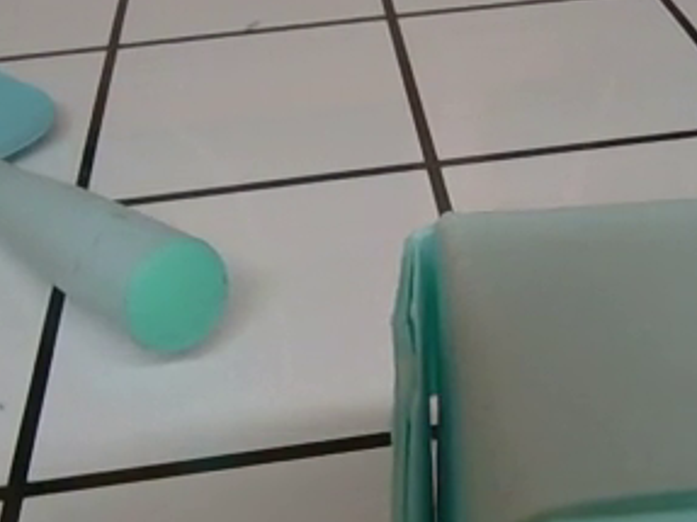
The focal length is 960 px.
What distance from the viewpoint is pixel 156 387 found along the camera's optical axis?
21.5 cm

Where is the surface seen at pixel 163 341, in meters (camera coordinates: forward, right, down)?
(0.204, -0.038, 0.017)

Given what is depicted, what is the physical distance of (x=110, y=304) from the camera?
20.4 centimetres

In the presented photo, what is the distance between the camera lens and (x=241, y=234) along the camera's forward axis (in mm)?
257

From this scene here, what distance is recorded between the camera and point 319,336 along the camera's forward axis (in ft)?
0.730

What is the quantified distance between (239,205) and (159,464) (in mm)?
92

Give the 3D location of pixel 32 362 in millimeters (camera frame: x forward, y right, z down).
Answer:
(226, -72, 24)

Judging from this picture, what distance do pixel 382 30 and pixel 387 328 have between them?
0.517 ft

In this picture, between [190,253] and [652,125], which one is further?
[652,125]

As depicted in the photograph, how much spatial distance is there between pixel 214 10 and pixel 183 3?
0.053ft

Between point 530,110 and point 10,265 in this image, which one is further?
point 530,110

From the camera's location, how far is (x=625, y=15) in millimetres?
338

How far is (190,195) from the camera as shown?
0.274 m

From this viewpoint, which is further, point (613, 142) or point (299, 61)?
point (299, 61)

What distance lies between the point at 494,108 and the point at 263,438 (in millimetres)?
142

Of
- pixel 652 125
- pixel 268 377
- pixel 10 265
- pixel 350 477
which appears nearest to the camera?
pixel 350 477

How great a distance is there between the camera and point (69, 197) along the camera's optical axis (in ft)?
0.764

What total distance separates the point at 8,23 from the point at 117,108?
91 mm

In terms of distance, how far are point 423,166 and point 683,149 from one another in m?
0.074

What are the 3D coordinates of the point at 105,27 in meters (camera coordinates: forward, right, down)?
(0.367, -0.088, -0.085)

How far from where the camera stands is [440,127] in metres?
0.290

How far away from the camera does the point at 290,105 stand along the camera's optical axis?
309 mm

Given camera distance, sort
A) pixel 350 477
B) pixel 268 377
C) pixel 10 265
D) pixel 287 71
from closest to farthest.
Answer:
pixel 350 477
pixel 268 377
pixel 10 265
pixel 287 71
